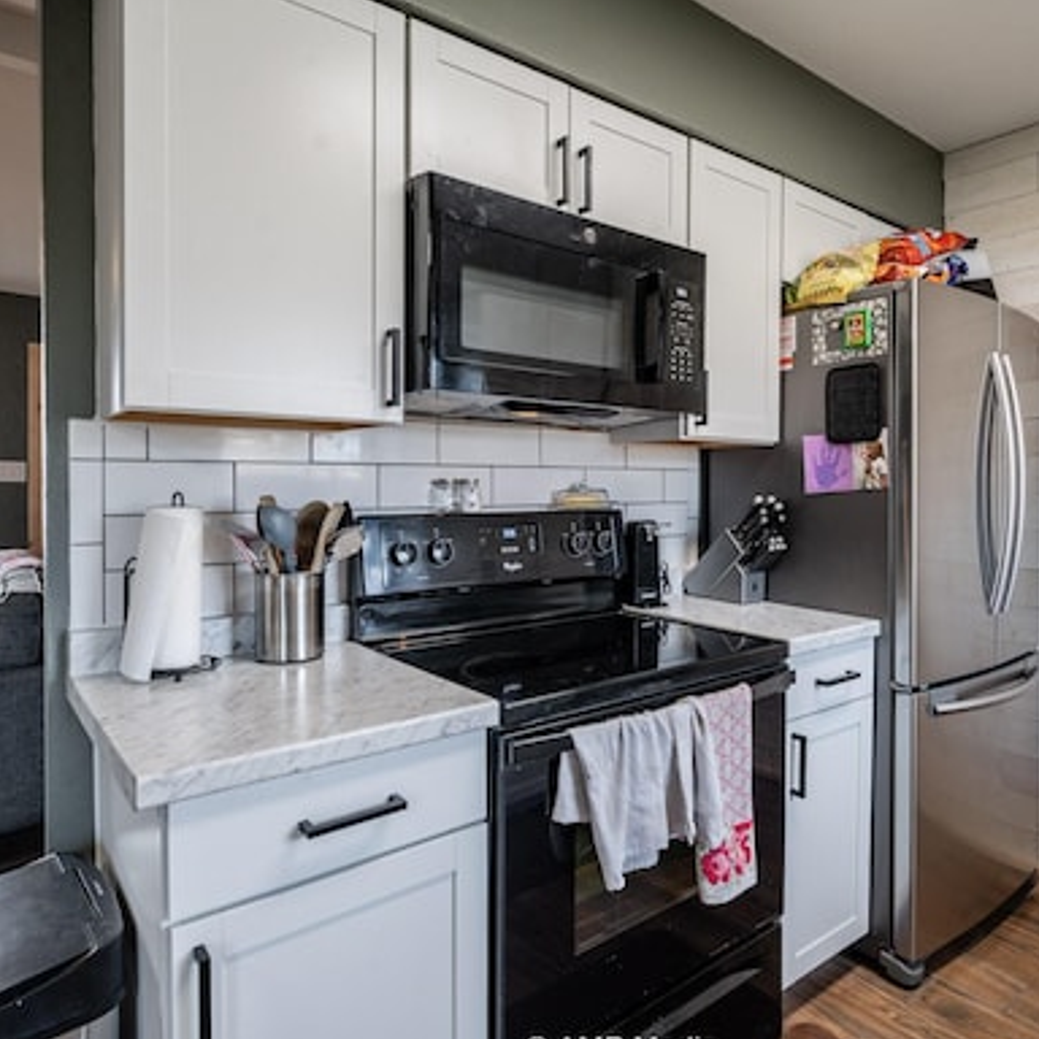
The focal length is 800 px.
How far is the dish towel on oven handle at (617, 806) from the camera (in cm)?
137.2
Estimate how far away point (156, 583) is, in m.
1.37
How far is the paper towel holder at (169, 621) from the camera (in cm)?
143.8
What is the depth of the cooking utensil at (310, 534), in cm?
152.1
